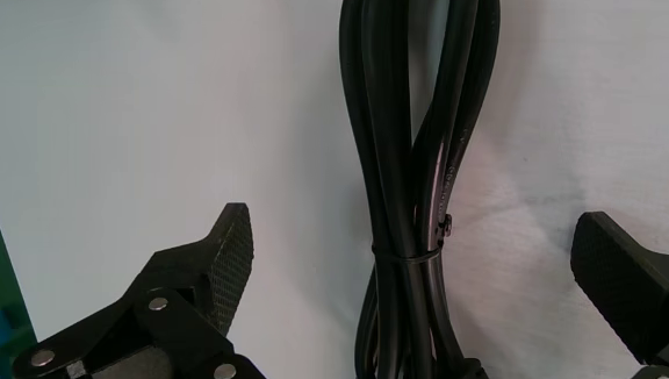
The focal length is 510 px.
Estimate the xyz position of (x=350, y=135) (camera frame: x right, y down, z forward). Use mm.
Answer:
(6, -20, 185)

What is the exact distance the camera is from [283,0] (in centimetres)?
18.1

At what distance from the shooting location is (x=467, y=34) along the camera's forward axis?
12.7 cm

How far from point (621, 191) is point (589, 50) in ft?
0.137

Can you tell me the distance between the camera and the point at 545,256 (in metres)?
0.158

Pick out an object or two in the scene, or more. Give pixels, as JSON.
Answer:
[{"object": "thick black power cable", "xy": [411, 133]}]

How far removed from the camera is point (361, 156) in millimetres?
151

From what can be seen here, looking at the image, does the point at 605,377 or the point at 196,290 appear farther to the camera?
the point at 605,377

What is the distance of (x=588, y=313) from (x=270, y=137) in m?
0.133

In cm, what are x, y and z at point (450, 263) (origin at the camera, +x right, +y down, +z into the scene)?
(4.1, 2.6, 17.6)

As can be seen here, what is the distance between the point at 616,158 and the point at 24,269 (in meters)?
0.363

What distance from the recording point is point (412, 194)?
149 millimetres

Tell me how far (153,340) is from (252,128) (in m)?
0.120

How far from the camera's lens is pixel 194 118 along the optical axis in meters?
0.224

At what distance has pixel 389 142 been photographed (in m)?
0.142

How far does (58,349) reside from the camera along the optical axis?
0.326 ft

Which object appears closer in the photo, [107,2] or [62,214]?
[107,2]

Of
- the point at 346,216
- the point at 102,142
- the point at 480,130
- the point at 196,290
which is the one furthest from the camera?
the point at 102,142
